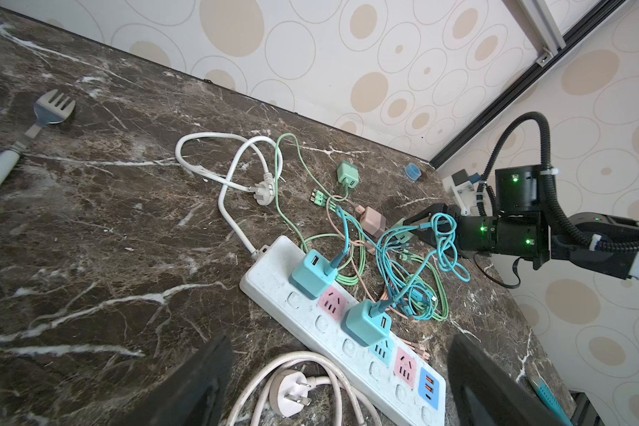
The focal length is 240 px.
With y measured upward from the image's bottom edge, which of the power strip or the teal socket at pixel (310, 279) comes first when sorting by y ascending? the power strip
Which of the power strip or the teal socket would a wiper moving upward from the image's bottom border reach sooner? the power strip
